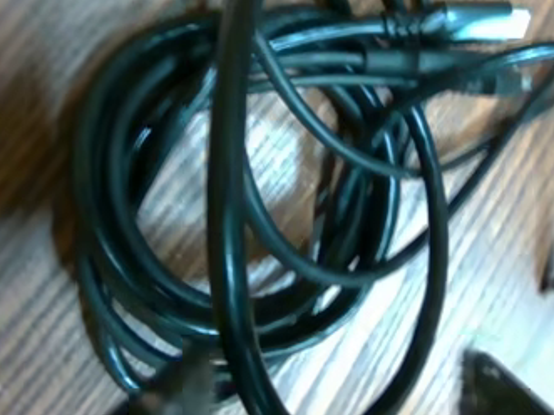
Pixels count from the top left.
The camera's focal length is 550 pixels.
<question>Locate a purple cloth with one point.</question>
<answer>Can't see any purple cloth.</answer>
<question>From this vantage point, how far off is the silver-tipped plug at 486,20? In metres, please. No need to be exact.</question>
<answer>0.14 metres.</answer>
